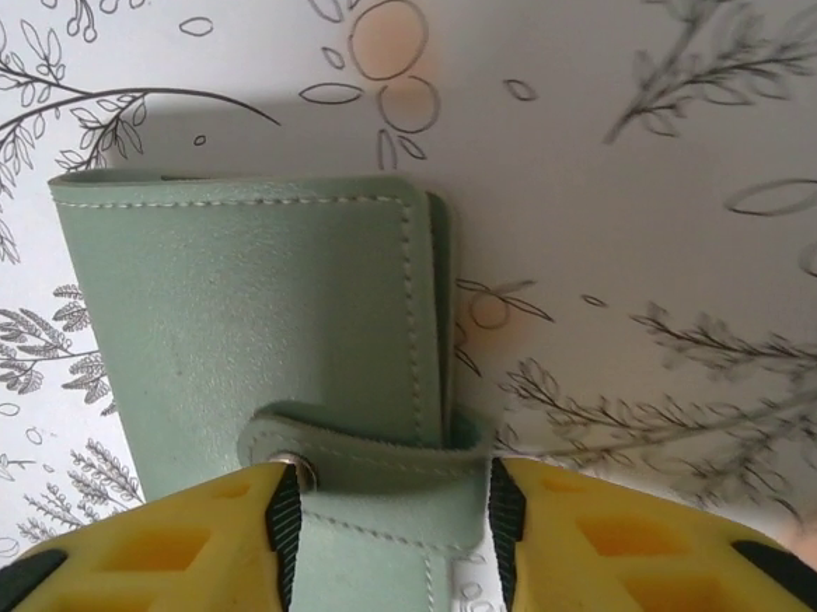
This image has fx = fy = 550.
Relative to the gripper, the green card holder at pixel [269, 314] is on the left.
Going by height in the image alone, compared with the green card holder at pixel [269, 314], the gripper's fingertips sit lower.
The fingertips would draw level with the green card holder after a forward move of 15 mm.
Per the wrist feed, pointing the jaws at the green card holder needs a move up.
